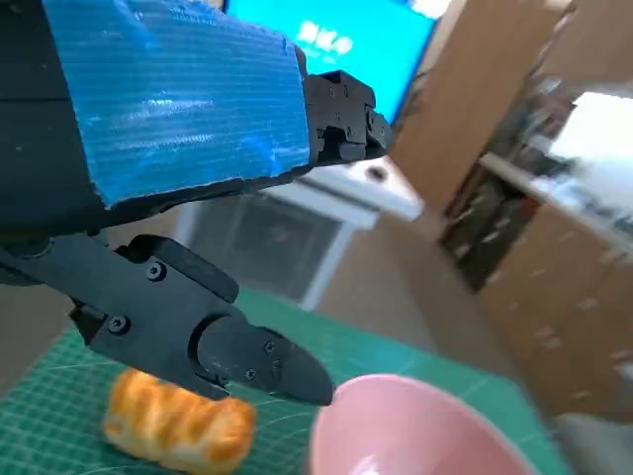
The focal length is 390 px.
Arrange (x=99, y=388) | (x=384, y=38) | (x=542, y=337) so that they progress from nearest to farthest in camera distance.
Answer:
(x=99, y=388), (x=384, y=38), (x=542, y=337)

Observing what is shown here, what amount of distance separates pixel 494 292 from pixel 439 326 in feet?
1.915

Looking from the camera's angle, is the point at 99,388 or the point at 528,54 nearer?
the point at 99,388

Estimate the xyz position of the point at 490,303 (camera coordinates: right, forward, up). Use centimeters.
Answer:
(107.2, 236.9, -38.9)

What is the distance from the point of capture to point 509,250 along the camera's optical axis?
2387mm

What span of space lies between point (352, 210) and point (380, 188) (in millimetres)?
101

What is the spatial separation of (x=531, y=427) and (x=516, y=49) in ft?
10.208

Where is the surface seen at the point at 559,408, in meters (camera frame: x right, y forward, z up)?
(1.084, 1.705, -0.748)

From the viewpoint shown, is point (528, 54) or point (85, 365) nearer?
point (85, 365)

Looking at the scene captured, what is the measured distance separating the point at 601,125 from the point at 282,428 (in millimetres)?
2794

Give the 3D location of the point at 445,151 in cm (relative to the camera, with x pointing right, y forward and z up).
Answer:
(112.1, 333.0, 75.7)

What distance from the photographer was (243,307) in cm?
48.0

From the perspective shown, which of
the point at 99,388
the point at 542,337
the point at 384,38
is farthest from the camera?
the point at 542,337

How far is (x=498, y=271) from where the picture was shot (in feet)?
7.882

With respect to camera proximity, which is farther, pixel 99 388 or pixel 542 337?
pixel 542 337

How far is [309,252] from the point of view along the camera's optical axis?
4.928 feet

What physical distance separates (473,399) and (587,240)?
1.809 m

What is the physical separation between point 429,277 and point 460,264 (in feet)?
1.447

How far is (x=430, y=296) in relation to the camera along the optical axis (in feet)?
7.494

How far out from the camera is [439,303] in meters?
2.254

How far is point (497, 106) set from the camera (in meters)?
2.994

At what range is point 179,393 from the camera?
0.935 ft

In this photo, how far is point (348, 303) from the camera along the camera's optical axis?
1858 mm
